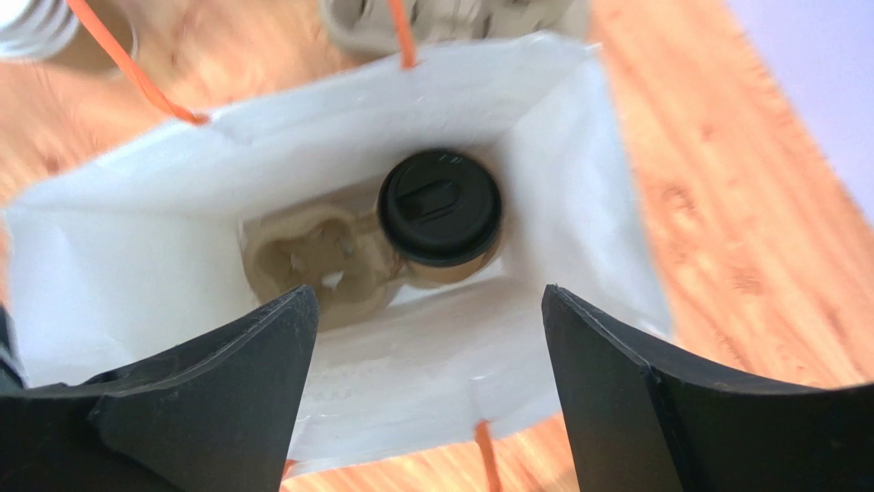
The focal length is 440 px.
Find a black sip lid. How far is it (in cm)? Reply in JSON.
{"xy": [438, 207], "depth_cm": 30.4}
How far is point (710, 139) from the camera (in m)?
0.439
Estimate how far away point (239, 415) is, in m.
0.091
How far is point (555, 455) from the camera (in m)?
0.451
